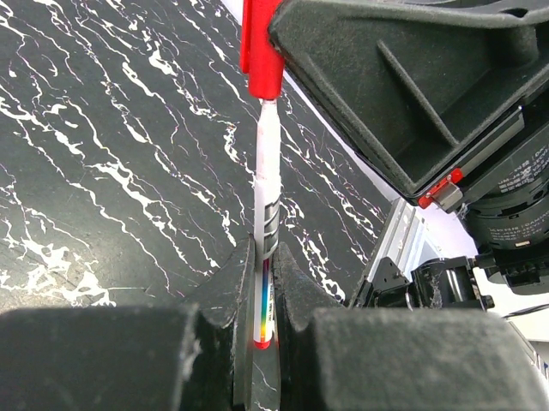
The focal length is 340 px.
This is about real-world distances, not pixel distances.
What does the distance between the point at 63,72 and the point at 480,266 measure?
1.416ft

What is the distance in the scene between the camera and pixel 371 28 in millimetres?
101

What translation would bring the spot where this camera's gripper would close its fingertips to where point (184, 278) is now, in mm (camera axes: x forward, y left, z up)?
(183, 82, -51)

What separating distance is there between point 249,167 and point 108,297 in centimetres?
24.4

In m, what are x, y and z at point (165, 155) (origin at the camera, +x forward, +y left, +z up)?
(0.384, 0.117, 0.060)

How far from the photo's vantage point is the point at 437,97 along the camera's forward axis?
0.123 meters

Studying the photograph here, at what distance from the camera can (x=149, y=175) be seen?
360 mm

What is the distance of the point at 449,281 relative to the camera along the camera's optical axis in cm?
39.1

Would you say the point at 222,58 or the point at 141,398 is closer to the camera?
the point at 141,398

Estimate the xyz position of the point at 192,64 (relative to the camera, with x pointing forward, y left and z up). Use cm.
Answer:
(48.0, 10.9, 20.5)

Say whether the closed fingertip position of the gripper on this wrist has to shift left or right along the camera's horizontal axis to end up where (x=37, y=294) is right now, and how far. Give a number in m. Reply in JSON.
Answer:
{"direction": "left", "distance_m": 0.175}

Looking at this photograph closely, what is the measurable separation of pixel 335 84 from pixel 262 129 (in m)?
0.028

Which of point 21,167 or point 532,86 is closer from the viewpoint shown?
point 532,86

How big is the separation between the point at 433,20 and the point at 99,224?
298mm

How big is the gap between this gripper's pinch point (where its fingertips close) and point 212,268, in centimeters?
22.1

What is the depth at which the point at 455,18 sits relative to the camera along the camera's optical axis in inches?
4.03

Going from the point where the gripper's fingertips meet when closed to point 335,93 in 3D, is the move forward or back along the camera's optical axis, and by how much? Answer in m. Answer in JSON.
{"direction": "back", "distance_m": 0.042}

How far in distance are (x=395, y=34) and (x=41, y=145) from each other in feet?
1.045

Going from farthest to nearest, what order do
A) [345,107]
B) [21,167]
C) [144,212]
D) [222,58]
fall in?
[222,58] > [144,212] > [21,167] > [345,107]

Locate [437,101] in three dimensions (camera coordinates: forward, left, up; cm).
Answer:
(12.4, -6.3, 4.0)

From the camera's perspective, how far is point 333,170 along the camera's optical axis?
22.91 inches

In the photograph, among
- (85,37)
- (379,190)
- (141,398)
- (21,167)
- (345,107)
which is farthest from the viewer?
(379,190)

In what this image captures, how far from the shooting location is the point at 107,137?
0.349m

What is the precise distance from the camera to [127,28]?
43.4 centimetres

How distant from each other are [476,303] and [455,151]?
1.051 feet

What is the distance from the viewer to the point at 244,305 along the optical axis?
0.098 meters

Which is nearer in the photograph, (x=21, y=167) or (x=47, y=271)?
(x=47, y=271)
